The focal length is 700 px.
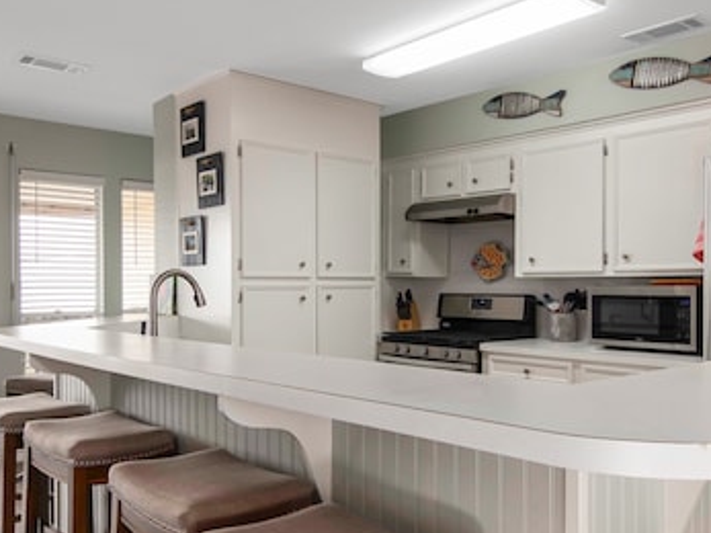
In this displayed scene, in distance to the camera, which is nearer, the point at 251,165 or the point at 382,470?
the point at 382,470

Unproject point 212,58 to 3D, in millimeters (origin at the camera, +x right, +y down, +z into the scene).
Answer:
(-764, -1099, 3880)

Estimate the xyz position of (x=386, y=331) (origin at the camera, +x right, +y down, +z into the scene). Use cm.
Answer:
(22, 47, 507)

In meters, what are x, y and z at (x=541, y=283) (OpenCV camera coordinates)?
(1.19, 0.12, 4.48)

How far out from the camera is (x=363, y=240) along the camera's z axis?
4719 mm

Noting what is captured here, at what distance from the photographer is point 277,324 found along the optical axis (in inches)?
167

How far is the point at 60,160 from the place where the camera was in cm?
529

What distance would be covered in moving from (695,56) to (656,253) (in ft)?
3.18

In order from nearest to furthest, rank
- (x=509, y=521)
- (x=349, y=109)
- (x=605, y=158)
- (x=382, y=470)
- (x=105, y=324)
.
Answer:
(x=509, y=521), (x=382, y=470), (x=105, y=324), (x=605, y=158), (x=349, y=109)

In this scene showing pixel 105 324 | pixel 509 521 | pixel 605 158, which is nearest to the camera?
pixel 509 521

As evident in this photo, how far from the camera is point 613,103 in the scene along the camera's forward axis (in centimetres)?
384

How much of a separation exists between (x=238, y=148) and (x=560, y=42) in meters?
1.80

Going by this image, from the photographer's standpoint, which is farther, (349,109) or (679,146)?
(349,109)

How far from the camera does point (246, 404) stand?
1.49 meters

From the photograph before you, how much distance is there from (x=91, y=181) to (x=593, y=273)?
147 inches

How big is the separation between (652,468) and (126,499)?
3.97 feet

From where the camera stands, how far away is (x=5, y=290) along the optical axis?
502cm

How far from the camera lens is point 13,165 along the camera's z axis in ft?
16.6

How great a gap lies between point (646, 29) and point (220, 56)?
2141mm

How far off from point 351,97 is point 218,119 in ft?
3.10

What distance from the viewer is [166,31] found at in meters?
3.50

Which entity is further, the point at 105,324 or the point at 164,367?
the point at 105,324

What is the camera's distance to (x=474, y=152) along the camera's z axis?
4563 millimetres
